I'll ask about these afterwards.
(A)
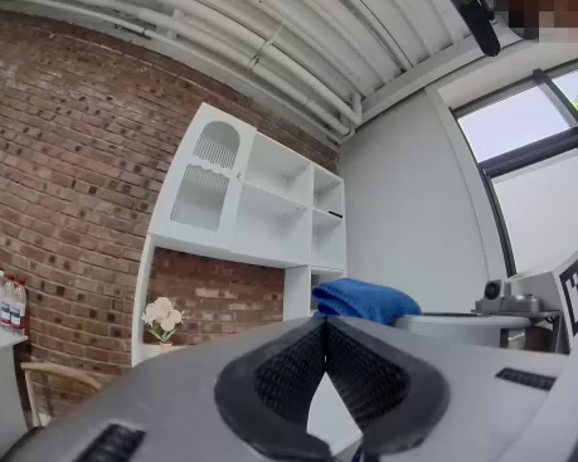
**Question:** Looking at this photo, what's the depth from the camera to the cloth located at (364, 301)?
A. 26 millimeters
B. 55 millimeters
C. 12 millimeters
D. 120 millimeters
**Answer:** D

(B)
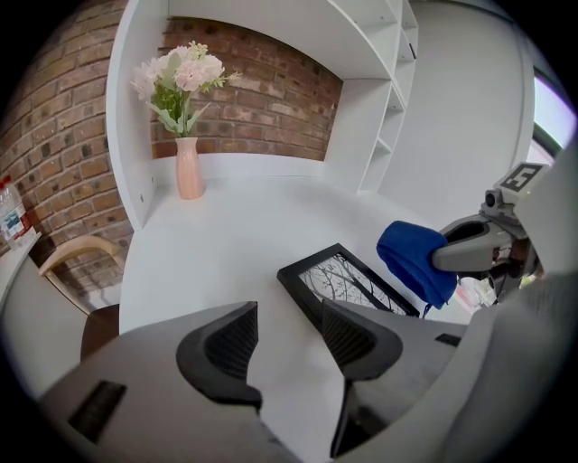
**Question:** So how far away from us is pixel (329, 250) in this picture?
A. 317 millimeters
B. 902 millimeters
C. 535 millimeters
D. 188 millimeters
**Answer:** D

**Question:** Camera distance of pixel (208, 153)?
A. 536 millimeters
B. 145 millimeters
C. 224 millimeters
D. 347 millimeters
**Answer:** D

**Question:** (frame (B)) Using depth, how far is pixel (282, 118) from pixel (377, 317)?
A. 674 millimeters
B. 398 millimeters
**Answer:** A

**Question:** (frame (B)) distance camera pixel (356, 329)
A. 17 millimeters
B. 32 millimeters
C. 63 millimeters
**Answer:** C

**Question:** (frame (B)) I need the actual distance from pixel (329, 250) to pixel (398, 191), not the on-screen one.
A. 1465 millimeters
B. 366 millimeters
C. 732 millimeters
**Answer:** C

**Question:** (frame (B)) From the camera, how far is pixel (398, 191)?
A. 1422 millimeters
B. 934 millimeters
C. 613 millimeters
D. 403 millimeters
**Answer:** C

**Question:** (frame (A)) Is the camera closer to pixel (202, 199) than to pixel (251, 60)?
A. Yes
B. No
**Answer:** A

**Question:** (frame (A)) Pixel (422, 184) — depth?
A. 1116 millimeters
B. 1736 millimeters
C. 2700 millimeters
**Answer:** A

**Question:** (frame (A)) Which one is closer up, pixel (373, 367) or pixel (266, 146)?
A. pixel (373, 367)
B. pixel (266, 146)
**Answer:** A

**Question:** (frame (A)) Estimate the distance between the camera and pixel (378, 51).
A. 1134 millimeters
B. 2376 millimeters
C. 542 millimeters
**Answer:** A

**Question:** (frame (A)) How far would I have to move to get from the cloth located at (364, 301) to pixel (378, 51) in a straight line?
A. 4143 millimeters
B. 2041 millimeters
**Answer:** B

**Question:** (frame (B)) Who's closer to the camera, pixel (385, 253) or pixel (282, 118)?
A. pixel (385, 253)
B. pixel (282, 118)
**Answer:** A

